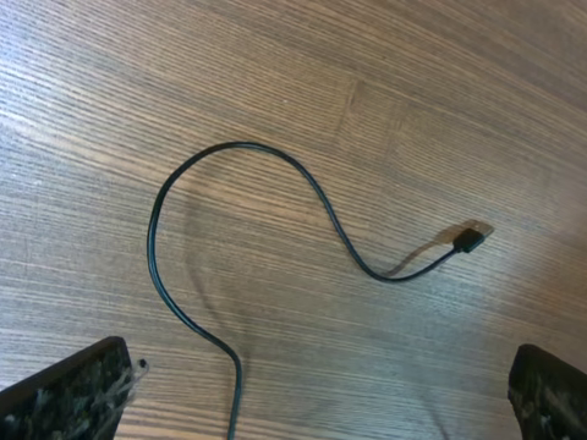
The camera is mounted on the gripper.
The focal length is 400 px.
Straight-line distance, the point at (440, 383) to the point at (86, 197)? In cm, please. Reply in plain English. The distance is about 26.2 centimeters.
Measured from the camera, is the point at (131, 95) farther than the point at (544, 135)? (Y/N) N
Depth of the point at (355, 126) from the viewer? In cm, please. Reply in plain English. Its depth is about 24.5 centimeters.
